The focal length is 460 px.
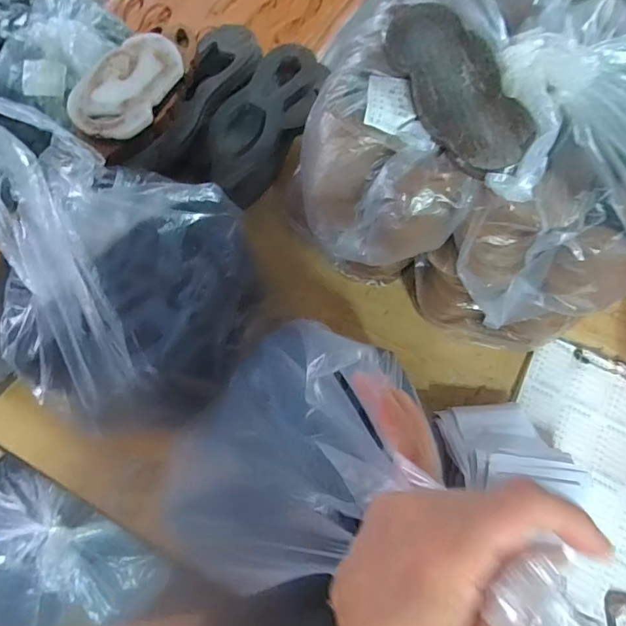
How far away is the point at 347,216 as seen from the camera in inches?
18.93

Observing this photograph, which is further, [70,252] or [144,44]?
[144,44]

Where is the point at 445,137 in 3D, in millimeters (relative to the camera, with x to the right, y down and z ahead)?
(121, -161, 416)

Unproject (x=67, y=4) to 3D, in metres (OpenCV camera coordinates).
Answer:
(-0.393, -0.494, 0.742)

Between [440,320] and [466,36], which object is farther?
[440,320]

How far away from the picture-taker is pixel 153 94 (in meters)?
0.555

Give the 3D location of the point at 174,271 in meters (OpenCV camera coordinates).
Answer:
(-0.144, -0.043, 0.476)

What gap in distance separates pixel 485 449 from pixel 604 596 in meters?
0.219

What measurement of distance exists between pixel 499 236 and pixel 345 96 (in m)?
0.201

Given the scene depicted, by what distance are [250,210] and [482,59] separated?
35.2 centimetres

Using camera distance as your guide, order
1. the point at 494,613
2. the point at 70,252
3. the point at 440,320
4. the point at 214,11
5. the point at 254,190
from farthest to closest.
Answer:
the point at 214,11
the point at 254,190
the point at 440,320
the point at 70,252
the point at 494,613

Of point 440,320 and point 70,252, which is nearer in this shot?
point 70,252

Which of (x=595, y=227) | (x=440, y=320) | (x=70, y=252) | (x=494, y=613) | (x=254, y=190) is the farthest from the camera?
(x=254, y=190)

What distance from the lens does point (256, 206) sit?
2.169 feet

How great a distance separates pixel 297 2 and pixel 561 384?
4.444ft

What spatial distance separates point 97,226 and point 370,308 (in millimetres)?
343

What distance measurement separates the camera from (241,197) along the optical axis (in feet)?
2.054

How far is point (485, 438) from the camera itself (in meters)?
0.489

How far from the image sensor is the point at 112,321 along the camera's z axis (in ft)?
1.461

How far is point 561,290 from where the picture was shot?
1.464 feet

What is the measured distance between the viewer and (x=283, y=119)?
0.640 metres

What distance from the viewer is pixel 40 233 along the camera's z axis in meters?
0.429

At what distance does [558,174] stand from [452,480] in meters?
0.311
